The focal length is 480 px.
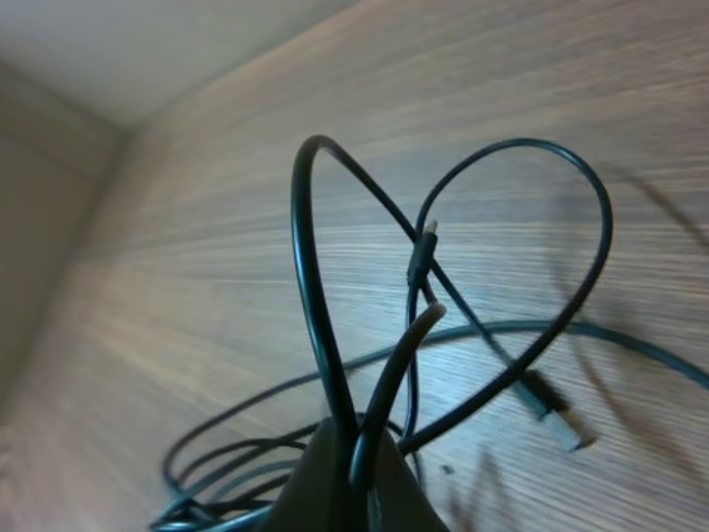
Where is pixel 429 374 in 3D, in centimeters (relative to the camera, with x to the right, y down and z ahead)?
(3.7, 5.4, 23.8)

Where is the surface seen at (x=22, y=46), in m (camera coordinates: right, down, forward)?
(-0.522, -0.345, 0.747)

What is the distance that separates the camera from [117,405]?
0.485 m

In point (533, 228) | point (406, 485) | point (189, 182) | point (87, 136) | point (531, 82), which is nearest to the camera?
point (406, 485)

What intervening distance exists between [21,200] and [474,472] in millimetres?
932

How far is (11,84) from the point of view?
828 millimetres

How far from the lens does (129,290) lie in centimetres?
58.9

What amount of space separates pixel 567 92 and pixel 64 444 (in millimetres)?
616

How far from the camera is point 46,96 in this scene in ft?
2.830

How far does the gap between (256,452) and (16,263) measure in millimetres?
765

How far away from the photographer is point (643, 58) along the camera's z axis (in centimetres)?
21.9

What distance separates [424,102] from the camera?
0.319 m

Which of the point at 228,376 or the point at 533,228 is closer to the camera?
the point at 533,228

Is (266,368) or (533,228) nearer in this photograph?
(533,228)

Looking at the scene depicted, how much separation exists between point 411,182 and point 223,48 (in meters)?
0.425

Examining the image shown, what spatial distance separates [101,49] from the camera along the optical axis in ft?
2.260

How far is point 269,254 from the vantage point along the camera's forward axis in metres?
0.386
